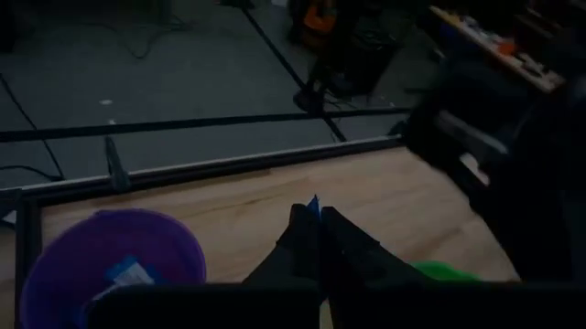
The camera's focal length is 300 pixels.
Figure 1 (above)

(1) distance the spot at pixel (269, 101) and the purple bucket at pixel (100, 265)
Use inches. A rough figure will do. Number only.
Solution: 81
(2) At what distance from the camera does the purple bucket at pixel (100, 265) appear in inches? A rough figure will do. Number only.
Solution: 13
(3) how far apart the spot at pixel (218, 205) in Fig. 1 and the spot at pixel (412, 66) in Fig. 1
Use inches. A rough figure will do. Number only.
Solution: 155
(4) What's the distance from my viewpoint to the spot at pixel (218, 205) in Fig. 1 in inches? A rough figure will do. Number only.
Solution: 19
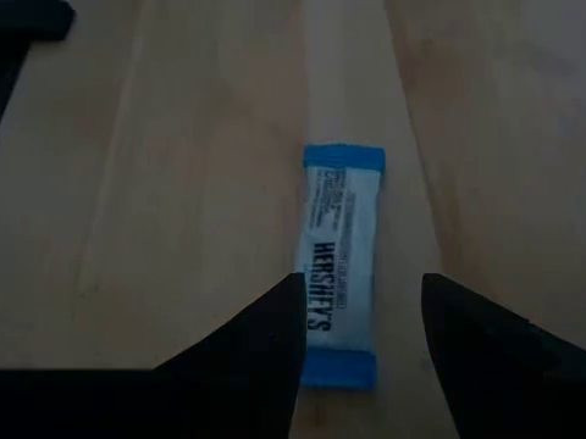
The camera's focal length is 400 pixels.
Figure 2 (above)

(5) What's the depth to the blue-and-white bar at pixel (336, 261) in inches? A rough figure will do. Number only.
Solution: 5
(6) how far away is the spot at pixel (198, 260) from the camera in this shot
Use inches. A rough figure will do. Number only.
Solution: 6
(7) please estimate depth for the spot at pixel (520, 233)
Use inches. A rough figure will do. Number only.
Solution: 6
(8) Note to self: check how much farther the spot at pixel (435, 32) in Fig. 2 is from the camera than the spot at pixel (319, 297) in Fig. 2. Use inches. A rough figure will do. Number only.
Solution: 3
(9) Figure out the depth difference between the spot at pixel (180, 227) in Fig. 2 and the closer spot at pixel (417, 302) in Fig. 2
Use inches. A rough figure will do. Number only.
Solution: 1
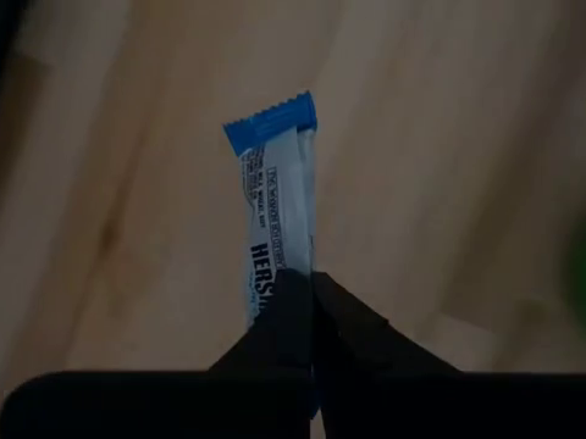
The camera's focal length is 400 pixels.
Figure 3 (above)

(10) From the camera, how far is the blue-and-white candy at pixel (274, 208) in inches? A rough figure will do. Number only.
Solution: 4
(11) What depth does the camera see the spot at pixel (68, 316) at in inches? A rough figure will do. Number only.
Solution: 7
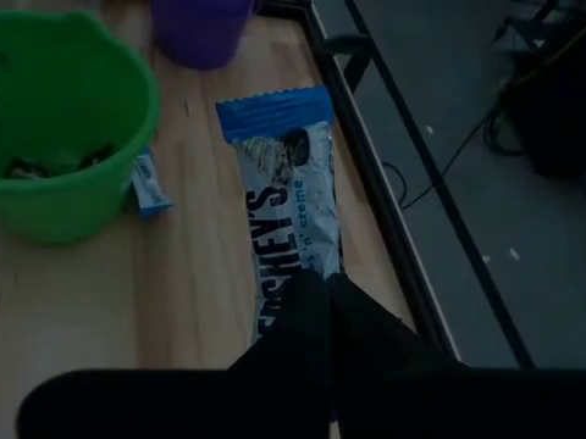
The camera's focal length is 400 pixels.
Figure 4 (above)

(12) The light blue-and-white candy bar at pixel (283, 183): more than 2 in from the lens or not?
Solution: Yes
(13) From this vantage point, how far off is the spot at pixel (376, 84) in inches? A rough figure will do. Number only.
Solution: 84
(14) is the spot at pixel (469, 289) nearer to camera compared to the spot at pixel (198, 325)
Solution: No
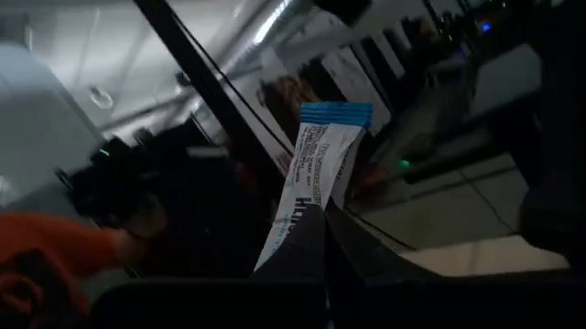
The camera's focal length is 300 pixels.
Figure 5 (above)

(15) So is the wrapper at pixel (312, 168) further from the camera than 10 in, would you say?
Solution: No
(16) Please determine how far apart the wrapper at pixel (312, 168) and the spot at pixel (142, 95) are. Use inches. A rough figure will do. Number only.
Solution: 165
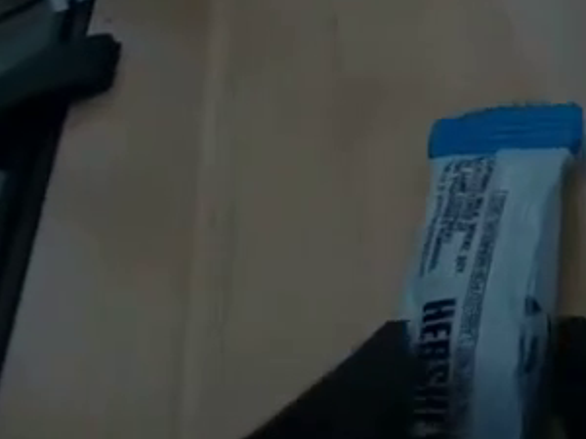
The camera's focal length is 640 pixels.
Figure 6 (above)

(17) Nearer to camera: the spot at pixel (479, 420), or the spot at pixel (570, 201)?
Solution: spot at pixel (479, 420)
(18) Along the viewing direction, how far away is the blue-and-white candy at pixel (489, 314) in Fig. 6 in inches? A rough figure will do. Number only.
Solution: 4
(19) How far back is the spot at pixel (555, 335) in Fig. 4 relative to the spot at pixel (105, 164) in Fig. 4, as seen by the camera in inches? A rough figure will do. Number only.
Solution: 54
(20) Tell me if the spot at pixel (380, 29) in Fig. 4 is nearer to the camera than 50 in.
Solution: No
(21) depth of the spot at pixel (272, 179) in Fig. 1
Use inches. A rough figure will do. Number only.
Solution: 23
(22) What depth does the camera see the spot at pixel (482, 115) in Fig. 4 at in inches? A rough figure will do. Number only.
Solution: 90
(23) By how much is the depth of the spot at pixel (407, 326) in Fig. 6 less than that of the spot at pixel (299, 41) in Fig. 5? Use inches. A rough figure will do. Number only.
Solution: 184
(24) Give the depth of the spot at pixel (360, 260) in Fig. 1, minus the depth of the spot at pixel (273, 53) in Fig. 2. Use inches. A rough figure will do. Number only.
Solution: -5
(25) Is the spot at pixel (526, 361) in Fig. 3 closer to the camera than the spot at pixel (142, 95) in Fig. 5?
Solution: Yes
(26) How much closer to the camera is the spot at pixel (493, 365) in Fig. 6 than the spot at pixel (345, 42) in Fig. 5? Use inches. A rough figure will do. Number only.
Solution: 190
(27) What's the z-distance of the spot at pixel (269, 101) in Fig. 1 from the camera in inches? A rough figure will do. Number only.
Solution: 90
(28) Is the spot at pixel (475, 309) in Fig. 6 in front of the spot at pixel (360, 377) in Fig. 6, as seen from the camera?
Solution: No
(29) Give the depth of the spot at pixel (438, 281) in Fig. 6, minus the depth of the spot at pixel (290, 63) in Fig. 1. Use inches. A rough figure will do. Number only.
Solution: -107
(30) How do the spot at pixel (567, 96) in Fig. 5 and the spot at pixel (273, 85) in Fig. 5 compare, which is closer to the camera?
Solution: spot at pixel (567, 96) in Fig. 5
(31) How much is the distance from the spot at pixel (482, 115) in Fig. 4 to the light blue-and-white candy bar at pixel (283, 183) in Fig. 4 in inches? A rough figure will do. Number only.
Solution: 99
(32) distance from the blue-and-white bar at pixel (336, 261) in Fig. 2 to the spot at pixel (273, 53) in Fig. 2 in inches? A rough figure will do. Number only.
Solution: 5
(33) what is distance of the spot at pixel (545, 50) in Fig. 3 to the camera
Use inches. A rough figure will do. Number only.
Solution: 9
